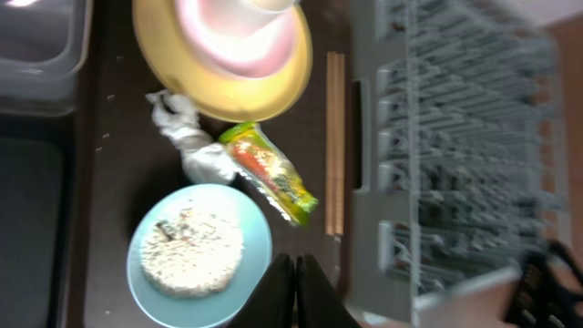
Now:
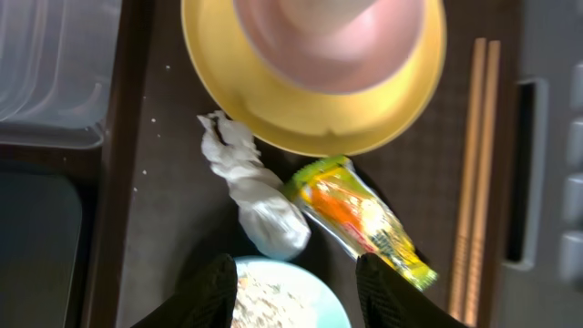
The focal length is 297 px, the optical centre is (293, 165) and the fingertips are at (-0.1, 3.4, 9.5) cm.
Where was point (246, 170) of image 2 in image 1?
[189, 130]
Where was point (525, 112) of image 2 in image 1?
[357, 98]
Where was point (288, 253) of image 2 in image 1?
[222, 183]
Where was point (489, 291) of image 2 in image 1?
[348, 211]
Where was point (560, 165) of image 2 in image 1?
[375, 126]
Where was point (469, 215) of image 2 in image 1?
[332, 164]
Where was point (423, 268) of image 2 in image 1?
[309, 197]
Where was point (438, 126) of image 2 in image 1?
[310, 106]
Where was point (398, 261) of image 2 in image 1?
[292, 194]
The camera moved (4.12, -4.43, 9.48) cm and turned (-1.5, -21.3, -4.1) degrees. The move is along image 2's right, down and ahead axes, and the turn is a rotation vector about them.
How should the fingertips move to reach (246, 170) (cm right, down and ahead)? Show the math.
In image 1: (189, 130)
Lens distortion: small
With the camera's turn undone = (189, 130) rotated by (1.5, 21.3, 4.1) degrees = (306, 121)
Disparity in x = 306 - 246 = 60 px
Pixels from centre = 306 - 293 = 13 px
Depth = (focal length × move right - pixels from centre × move ahead) / disparity = (297 × 4.12 - 13 × 9.48) / 60 = (1223.64 - 123.24) / 60 = 1100.4 / 60 = 18.3 cm
Right of the camera = (x - centre x) × depth / focal length = (246 - 293) × 18.3 / 297 = -2.9 cm
Down from the camera = (y - centre y) × depth / focal length = (170 - 165) × 18.3 / 297 = 0.3 cm
Offset = (right, down, depth) - fingertips = (-2.9, 0.3, 18.3) - (-0.1, 3.4, 9.5) = (-2.8, -3.1, 8.8) cm
Would closing now pinch that exact spot? no
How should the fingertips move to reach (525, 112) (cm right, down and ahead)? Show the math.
In image 1: (357, 98)
Lens distortion: small, but the shift is too small to rely on once the turn is undone
Depth ≈ 23.4 cm
Right of the camera ≈ 18.5 cm
Down from the camera ≈ -4.2 cm
Offset = (right, down, depth) - fingertips = (18.5, -4.2, 23.4) - (-0.1, 3.4, 9.5) = (18.6, -7.6, 13.9) cm
Would closing now pinch that exact spot? no
